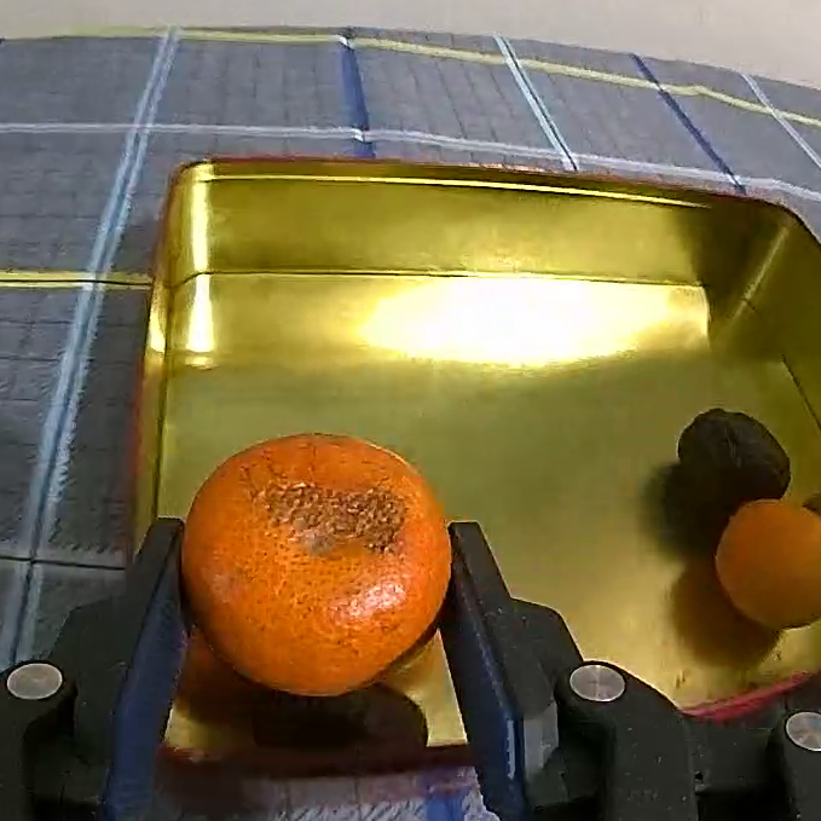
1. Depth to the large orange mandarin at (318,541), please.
9.8 centimeters
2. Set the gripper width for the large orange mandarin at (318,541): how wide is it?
3.8 centimeters
